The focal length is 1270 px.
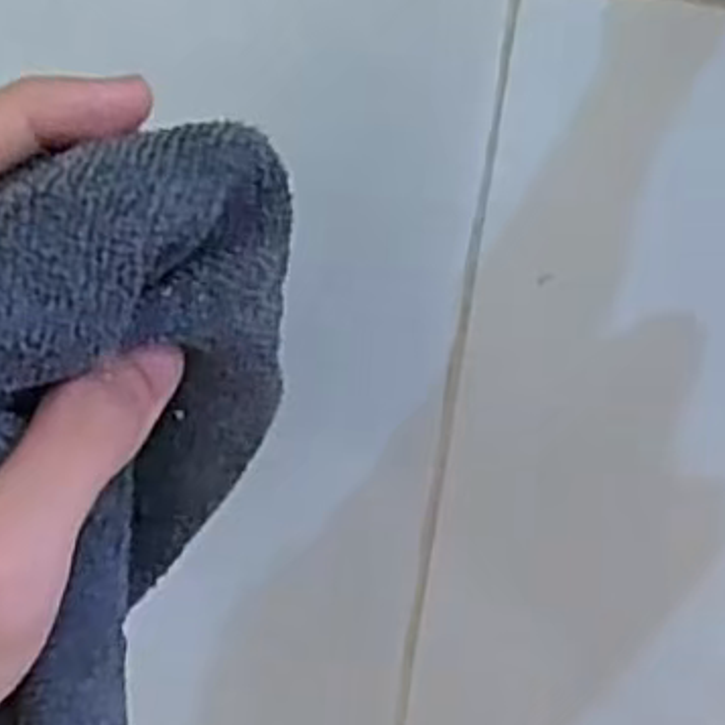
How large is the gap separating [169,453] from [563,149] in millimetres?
116

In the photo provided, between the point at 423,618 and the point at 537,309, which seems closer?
the point at 537,309

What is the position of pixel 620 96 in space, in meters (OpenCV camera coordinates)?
(0.059, -0.060, 0.291)

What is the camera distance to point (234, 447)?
11.64 inches

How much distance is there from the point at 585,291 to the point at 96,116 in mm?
130

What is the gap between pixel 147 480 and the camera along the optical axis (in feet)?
0.90

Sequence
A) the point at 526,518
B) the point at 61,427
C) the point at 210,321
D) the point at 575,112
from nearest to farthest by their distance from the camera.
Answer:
the point at 61,427, the point at 210,321, the point at 575,112, the point at 526,518

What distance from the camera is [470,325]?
0.33 metres

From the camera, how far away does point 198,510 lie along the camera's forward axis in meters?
0.30

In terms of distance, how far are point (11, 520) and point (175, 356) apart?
5.0cm

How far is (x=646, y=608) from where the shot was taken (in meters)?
0.34

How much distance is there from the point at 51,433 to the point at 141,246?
0.04 m

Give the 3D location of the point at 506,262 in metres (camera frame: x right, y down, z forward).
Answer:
(0.036, -0.025, 0.316)

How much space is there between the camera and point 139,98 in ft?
0.81

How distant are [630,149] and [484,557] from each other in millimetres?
121

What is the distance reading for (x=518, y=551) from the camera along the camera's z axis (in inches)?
13.64

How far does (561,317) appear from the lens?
1.047ft

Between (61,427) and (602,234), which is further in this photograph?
(602,234)

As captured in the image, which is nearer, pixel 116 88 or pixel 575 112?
pixel 116 88

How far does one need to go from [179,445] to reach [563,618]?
0.13 meters

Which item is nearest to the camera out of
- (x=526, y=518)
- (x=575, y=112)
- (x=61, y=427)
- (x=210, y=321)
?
(x=61, y=427)

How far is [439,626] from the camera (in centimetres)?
36.9

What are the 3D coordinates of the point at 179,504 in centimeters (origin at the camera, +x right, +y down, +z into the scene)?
(-4.2, 3.3, 29.0)
